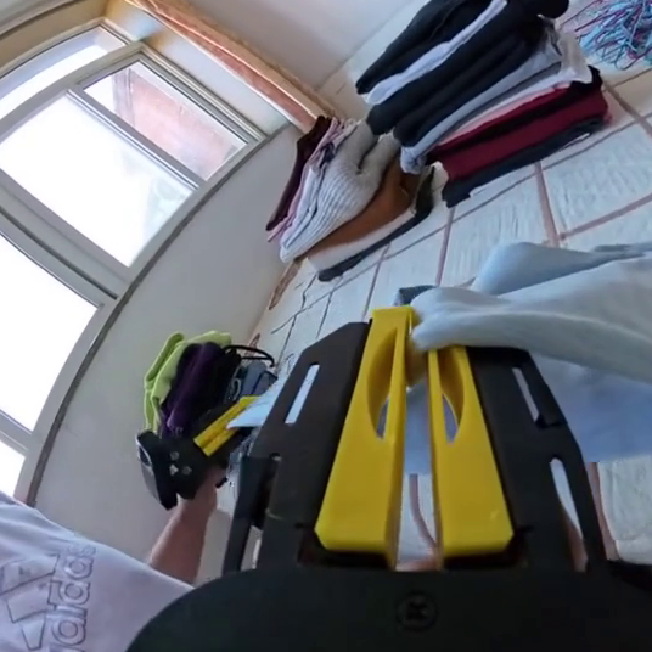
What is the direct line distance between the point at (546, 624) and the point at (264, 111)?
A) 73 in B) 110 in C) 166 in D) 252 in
B) 110 in

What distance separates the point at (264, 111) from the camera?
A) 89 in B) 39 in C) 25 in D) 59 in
A) 89 in

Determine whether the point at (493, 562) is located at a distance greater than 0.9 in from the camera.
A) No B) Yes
B) Yes

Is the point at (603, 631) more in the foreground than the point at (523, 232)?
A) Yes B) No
A) Yes

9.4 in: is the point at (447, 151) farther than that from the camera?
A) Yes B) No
A) Yes

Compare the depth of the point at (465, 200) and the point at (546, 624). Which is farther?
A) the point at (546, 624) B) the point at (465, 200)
B) the point at (465, 200)

